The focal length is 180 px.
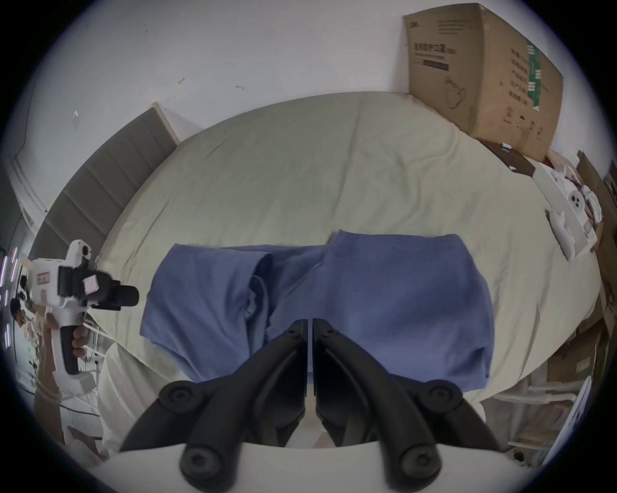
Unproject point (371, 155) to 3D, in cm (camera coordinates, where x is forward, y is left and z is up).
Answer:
(32.8, -12.8, 18.5)

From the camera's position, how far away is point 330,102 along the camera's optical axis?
0.620 meters

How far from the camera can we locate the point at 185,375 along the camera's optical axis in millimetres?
164

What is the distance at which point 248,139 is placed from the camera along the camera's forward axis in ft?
1.687

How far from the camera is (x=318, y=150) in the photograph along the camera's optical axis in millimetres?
374

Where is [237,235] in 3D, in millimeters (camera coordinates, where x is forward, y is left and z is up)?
(276, 112, 18)

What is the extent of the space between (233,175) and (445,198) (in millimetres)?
439

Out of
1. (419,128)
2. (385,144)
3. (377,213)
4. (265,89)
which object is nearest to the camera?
(377,213)

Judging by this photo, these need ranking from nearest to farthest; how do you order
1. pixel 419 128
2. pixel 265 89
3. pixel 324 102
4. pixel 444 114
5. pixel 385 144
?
pixel 385 144, pixel 419 128, pixel 444 114, pixel 324 102, pixel 265 89

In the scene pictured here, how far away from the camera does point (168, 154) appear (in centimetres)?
84.7

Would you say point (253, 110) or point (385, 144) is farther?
point (253, 110)

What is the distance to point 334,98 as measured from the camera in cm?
65.1

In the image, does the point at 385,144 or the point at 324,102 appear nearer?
the point at 385,144

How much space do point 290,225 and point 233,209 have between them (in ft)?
0.423

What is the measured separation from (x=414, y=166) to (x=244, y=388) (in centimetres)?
38.8

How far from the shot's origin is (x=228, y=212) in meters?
0.314

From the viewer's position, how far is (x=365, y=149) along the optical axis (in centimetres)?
34.5

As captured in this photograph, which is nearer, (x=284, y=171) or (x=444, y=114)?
(x=284, y=171)

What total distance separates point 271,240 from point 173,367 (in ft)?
0.792

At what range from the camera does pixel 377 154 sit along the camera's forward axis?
32.9cm

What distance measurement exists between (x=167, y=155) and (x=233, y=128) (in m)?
0.604

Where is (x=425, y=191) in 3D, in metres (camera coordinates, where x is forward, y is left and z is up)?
(0.253, -0.193, 0.092)

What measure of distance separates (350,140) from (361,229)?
27.5cm
